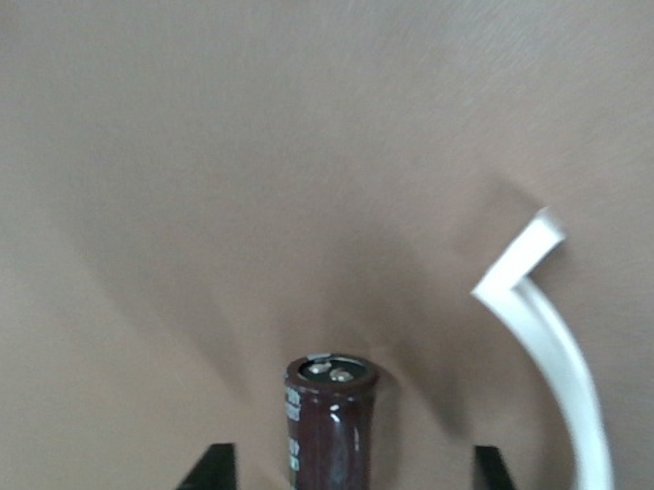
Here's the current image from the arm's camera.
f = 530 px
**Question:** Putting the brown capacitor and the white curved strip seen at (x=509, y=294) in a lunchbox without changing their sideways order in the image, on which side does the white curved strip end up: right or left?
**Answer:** right

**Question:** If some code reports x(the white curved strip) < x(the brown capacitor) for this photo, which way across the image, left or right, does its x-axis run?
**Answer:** left

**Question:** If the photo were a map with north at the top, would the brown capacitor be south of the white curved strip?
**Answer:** yes

